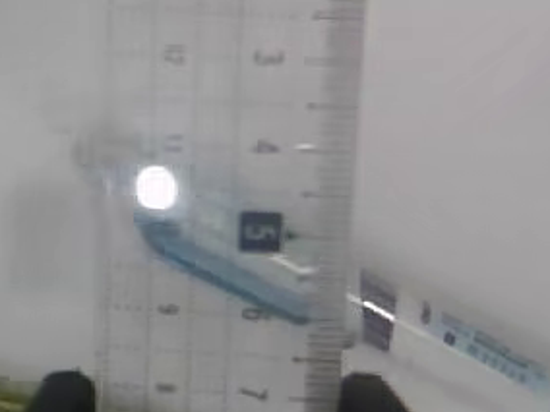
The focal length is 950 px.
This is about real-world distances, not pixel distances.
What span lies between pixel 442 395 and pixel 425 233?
32 millimetres

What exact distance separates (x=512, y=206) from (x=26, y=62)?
89 millimetres

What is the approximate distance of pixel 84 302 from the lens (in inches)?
6.76

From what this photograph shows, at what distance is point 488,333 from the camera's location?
6.96 inches

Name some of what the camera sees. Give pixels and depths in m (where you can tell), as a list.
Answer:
- clear ruler (235, 53)
- blue pen (487, 364): 0.171 m

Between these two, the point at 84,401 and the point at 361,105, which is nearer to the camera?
the point at 84,401

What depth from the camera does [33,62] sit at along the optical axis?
0.160 m

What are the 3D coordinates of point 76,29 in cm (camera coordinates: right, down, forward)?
(-3.4, -3.0, 16.0)

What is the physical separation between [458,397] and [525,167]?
0.044m

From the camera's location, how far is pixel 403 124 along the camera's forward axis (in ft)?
0.549

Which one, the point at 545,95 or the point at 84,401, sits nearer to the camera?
the point at 84,401

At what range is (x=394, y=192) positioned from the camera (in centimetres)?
17.0

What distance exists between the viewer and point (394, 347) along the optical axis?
0.170 meters

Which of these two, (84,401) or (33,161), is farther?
(33,161)

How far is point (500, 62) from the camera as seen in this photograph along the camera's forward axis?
0.166m

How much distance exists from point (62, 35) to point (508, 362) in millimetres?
96

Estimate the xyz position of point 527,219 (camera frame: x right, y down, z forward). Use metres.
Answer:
(0.044, 0.002, 0.173)

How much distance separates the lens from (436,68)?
0.165 metres
